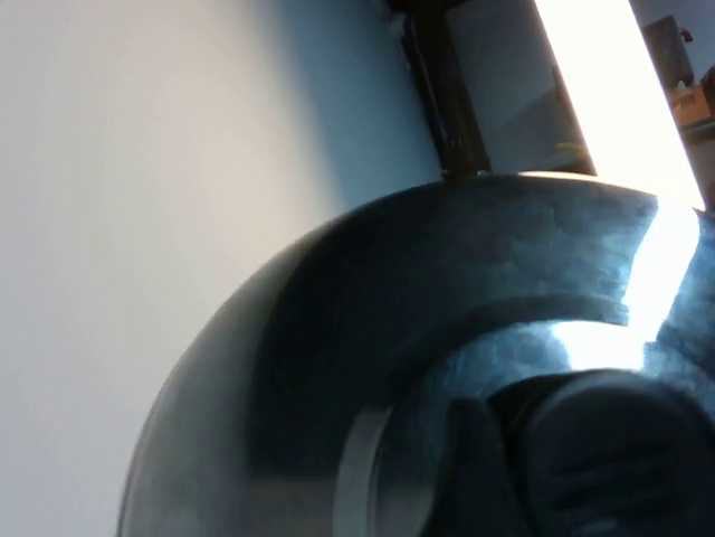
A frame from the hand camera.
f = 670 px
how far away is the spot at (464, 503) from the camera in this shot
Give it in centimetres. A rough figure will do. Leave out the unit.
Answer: 8
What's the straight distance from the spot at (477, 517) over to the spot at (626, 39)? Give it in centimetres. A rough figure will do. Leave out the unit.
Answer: 127
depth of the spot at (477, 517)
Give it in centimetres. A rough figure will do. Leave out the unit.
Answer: 8
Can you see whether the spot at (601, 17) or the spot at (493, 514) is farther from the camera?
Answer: spot at (601, 17)
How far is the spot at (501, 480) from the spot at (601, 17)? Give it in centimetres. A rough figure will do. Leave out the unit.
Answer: 126
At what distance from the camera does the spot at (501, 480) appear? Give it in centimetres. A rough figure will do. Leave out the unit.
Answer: 8
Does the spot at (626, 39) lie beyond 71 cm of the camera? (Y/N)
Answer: Y
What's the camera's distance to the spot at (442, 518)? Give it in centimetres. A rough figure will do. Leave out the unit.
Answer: 8
